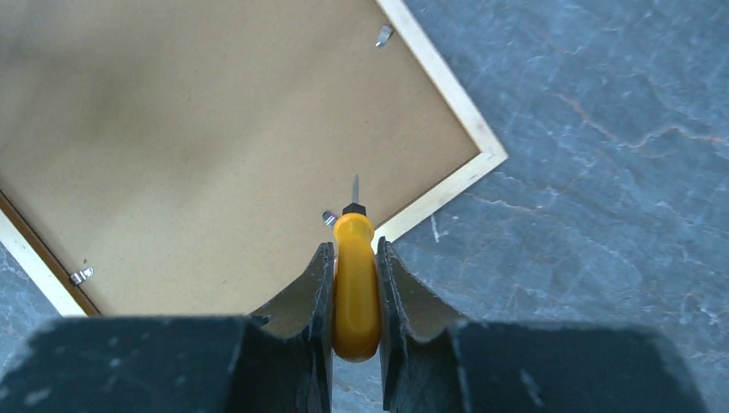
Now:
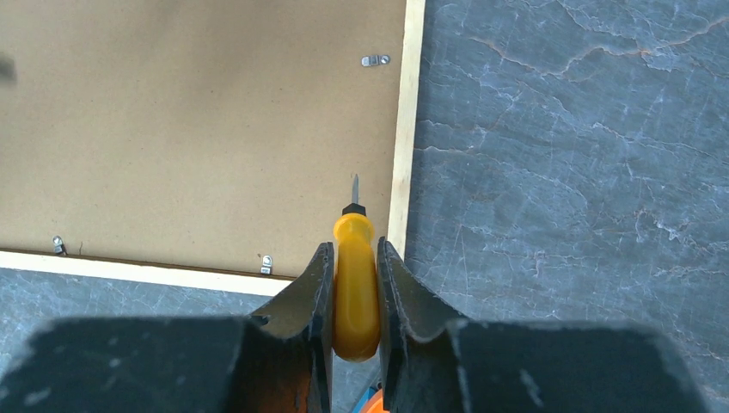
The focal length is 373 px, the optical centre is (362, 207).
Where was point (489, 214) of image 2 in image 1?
[546, 278]
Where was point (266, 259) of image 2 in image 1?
hidden
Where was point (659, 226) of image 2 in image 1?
[702, 310]
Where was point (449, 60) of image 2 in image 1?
[531, 114]
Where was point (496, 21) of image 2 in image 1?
[584, 83]
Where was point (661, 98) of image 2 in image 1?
[724, 187]
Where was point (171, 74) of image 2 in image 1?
[225, 73]
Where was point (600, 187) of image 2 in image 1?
[655, 264]
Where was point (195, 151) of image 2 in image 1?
[241, 165]
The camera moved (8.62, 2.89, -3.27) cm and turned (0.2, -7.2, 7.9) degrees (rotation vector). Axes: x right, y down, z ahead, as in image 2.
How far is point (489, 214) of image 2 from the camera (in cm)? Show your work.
Match in image 1: (546, 278)
Lens distortion: small
Without the rotation = (546, 278) rotated by (-0.2, 7.2, -7.9) degrees = (618, 253)
Parallax in x = 618 − 489 = 129 px
Pixels from centre = 618 − 362 = 256 px
Depth = (focal length × move right − pixels from centre × move ahead) / parallax = (373 × 8.62 − 256 × (-3.27)) / 129 = (3215.26 − (-837.12)) / 129 = 4052.38 / 129 = 31.4 cm
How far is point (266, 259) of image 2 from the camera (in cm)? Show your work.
Match in image 1: hidden, so can't triangulate
Depth ≈ 32.3 cm
